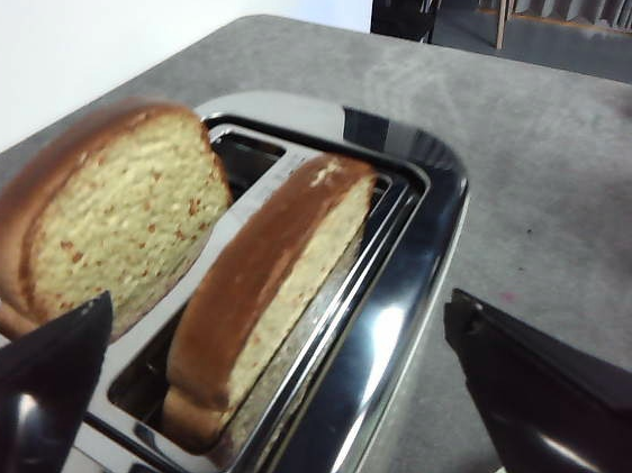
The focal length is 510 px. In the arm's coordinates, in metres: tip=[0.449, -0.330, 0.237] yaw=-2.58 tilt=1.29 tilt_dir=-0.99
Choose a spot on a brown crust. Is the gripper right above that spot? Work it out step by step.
Brown crust: pixel (218, 319)
Going straight down, the gripper lands at: (280, 308)
Offset right in the image ~ -0.015 m
Offset up in the image ~ -0.006 m
Image right, in the arm's axes = (cos(yaw), sin(yaw)) = (cos(-2.58), sin(-2.58)) = (-0.846, -0.533)
Image up, in the arm's axes = (-sin(yaw), cos(yaw)) = (0.533, -0.846)
Move = offset right * image right + offset up * image up = -0.015 * (-0.846, -0.533) + (-0.006) * (0.533, -0.846) = (0.009, 0.013) m
Goal = tip + move = (0.449, -0.330) + (0.009, 0.013) = (0.458, -0.317) m
Length of the move = sqrt(0.009**2 + 0.013**2) = 0.016 m
Lined up (within 0.02 m)? 0.016 < 0.02, so yes
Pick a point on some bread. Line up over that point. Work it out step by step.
Bread: pixel (113, 210)
Going straight down, the gripper lands at: (280, 308)
Offset right in the image ~ -0.061 m
Offset up in the image ~ 0.057 m
Image right, in the arm's axes = (cos(yaw), sin(yaw)) = (cos(-2.58), sin(-2.58)) = (-0.846, -0.533)
Image up, in the arm's axes = (-sin(yaw), cos(yaw)) = (0.533, -0.846)
Move = offset right * image right + offset up * image up = -0.061 * (-0.846, -0.533) + 0.057 * (0.533, -0.846) = (0.082, -0.016) m
Goal = tip + move = (0.449, -0.330) + (0.082, -0.016) = (0.531, -0.346) m
Length of the move = sqrt(0.082**2 + (-0.016)**2) = 0.084 m
Lined up already (within 0.02 m)? 0.084 >= 0.02, so no
